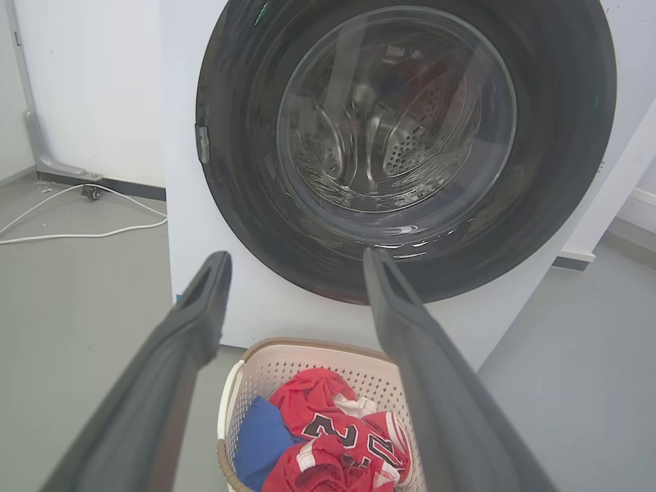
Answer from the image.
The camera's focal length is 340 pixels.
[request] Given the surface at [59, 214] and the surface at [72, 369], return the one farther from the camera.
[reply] the surface at [59, 214]
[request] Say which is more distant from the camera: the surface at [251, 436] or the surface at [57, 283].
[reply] the surface at [57, 283]
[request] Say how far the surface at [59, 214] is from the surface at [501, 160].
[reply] about 118.2 centimeters
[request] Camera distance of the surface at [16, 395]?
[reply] about 53.4 centimeters
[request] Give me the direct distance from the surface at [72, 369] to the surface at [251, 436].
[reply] about 37.2 centimeters
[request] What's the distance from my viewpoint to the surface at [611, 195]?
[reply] about 111.6 centimeters
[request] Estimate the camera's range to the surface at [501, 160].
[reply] about 44.7 centimeters
